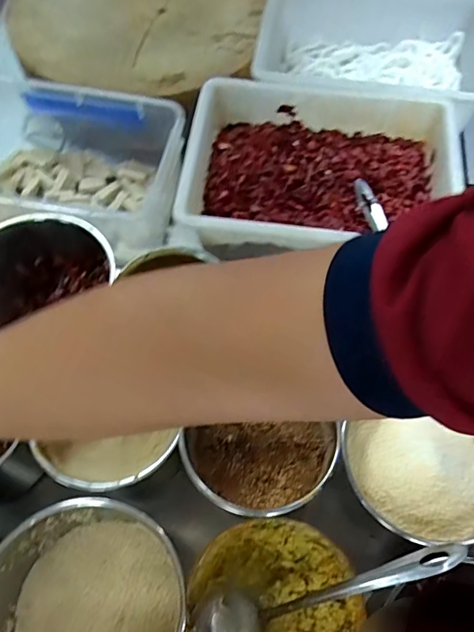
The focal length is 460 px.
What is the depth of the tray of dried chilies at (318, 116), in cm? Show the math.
Edges: (184, 159), (464, 187)
Real span ≈ 38.6 cm
Span in pixels = √((464 − 184)² + (187 − 159)²) = 281 px
Distance = focal length × real span ÷ span in pixels = 460 × 38.6 ÷ 281 = 63.2 cm
